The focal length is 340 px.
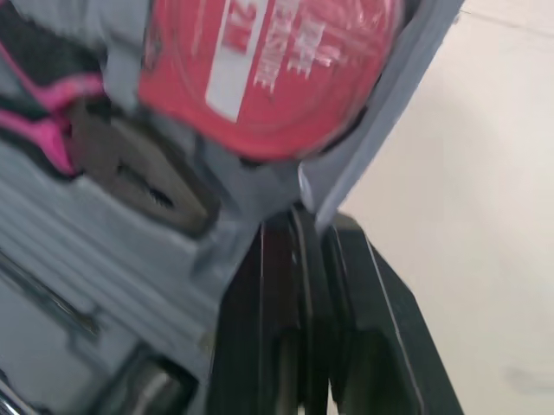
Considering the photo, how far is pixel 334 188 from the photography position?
0.075 meters

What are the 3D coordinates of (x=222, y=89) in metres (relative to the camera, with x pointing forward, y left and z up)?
(0.078, 0.013, 0.027)

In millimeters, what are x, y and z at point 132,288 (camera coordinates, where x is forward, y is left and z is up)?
(123, 53, -29)

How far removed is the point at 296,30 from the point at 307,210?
38mm

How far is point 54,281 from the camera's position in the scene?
0.128 meters

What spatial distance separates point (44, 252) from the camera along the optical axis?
5.21 inches

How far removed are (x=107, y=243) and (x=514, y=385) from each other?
0.165 meters

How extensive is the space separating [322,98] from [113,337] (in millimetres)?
106

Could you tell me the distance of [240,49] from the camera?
7.4 cm

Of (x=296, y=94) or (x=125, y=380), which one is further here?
(x=125, y=380)

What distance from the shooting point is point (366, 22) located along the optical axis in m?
0.065

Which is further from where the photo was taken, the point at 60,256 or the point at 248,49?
the point at 60,256

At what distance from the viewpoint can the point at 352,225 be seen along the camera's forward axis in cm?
7.5

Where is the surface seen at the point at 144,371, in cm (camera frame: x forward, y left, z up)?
(11.3, 4.5, -5.4)

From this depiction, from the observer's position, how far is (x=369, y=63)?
0.067 meters

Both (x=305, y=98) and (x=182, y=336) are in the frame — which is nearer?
(x=305, y=98)

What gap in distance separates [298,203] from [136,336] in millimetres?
79

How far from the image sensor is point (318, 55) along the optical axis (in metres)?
0.069

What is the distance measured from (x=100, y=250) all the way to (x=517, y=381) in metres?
0.168

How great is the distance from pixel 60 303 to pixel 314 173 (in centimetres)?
10.9

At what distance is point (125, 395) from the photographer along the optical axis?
4.34 inches
